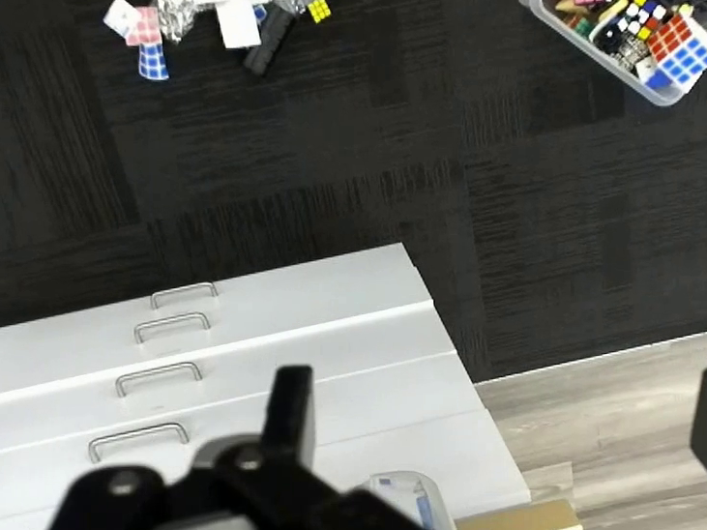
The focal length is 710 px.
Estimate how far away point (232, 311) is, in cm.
117.1
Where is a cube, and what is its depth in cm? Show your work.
Location: (681, 44)
Opposite edges: (660, 28), (701, 72)
Apparent size = sqrt((701 - 660)^2 + (72 - 28)^2) = 60 px
True size ≈ 11.0 cm
Depth = focal length * true size / apparent size = 710 * 11.0 / 60 = 130.2 cm
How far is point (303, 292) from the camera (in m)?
1.198
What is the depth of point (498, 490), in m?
0.650
